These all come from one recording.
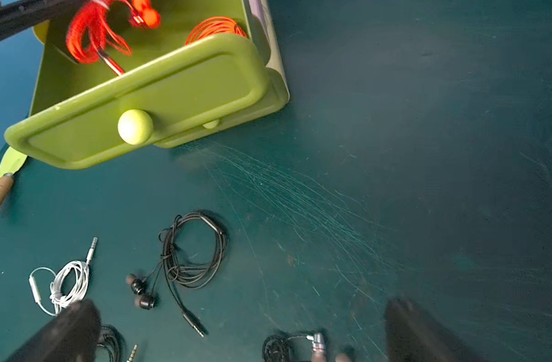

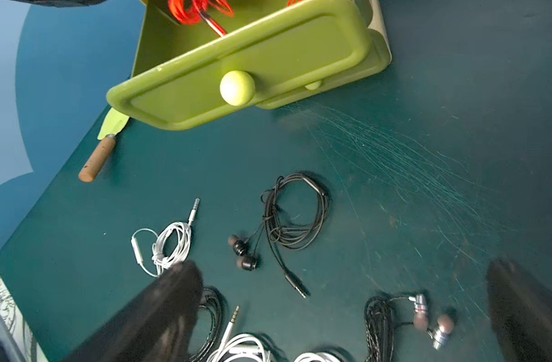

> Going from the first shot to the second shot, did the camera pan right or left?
left
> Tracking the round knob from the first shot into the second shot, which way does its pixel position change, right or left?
right
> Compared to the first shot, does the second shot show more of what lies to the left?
yes
